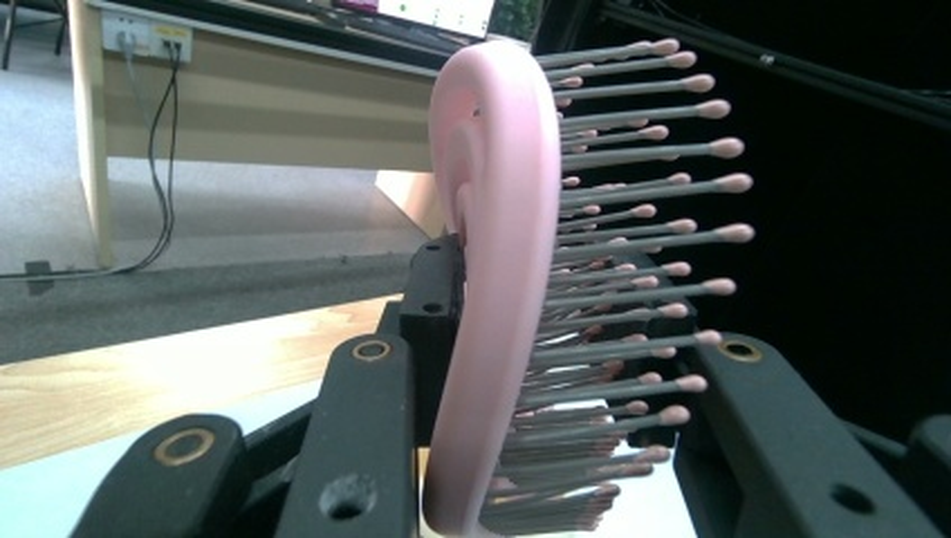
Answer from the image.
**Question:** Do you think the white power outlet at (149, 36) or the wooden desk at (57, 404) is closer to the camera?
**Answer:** The wooden desk

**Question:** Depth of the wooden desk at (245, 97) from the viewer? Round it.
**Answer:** 130 cm

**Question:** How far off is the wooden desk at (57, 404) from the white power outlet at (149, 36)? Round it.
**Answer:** 110 cm

